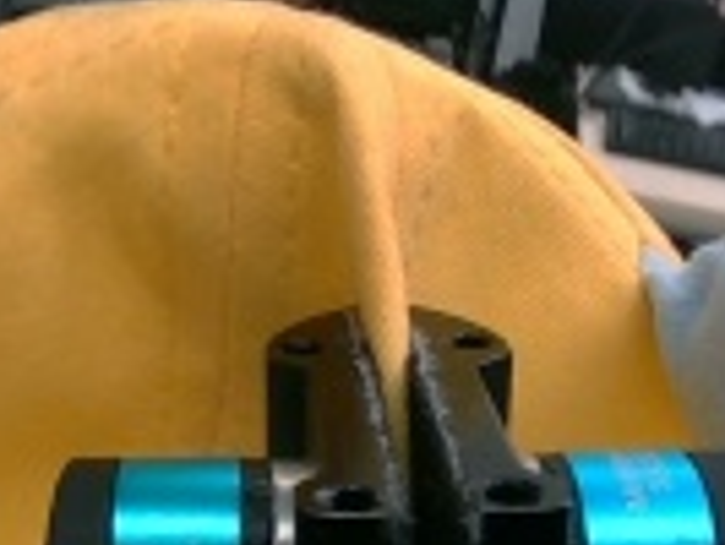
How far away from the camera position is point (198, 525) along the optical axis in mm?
83

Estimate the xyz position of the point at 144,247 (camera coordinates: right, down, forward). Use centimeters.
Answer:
(-2.8, -0.3, 15.0)

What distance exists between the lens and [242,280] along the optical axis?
0.149 m

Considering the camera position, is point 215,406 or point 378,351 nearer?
point 378,351

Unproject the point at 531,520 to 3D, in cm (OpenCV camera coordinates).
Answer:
(1.1, 1.7, 7.9)

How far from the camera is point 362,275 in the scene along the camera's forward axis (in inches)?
5.13

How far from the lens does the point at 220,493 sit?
85 millimetres

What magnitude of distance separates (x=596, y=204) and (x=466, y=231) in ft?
0.064

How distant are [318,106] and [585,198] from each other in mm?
44

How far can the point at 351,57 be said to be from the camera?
0.485 feet

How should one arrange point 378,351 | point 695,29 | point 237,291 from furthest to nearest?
point 695,29 → point 237,291 → point 378,351

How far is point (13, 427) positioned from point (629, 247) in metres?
0.087

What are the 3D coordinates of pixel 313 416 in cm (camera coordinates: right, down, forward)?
(-0.5, 1.3, 10.5)

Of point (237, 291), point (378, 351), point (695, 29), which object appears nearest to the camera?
point (378, 351)

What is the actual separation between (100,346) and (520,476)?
82 mm

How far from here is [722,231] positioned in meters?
1.223

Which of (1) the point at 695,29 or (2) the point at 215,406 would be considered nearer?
(2) the point at 215,406

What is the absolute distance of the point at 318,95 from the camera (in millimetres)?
145

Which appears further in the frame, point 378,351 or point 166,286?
point 166,286

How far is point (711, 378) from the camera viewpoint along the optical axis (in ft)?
0.503

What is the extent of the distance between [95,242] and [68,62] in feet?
0.079

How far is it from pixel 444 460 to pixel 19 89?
9.1 centimetres

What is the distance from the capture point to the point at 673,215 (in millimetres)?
1227
